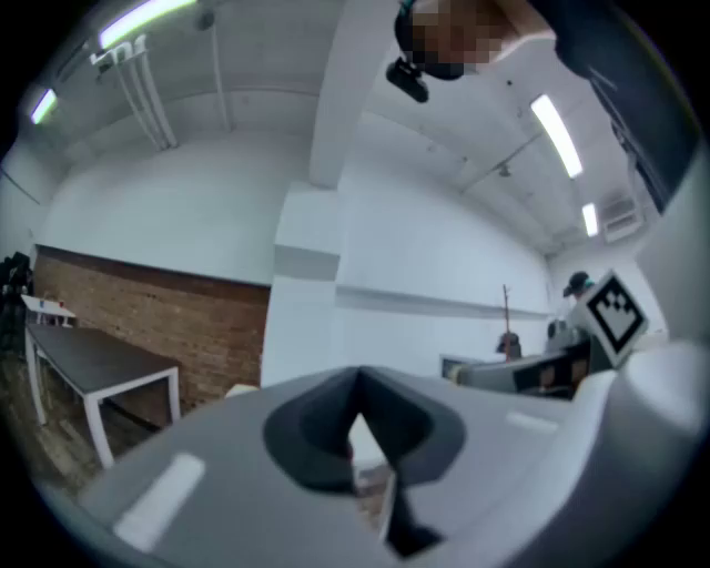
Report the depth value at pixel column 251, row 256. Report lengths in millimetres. Depth: 1000 mm.
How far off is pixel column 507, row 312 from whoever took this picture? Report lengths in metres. Approximately 1.462 m.
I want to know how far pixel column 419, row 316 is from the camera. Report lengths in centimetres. Estimated at 142.5 cm.
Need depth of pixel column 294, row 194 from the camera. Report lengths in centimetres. About 98.1 cm from the camera.
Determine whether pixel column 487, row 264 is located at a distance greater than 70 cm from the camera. yes
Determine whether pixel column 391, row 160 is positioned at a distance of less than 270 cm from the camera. yes
